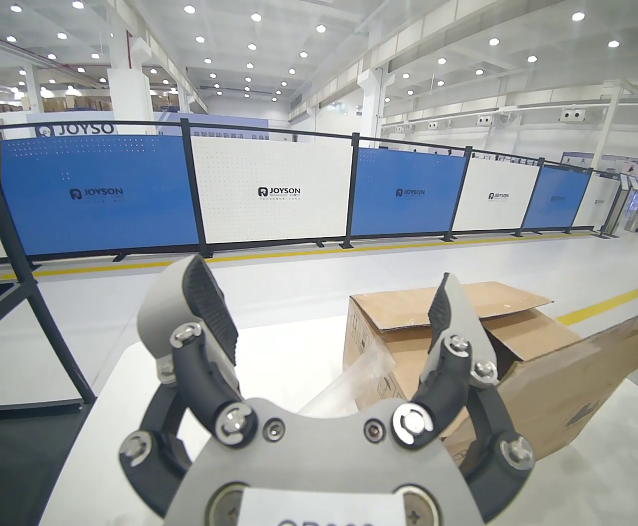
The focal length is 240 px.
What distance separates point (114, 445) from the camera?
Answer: 31 cm
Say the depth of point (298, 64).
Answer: 638 cm
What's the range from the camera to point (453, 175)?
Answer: 283 cm
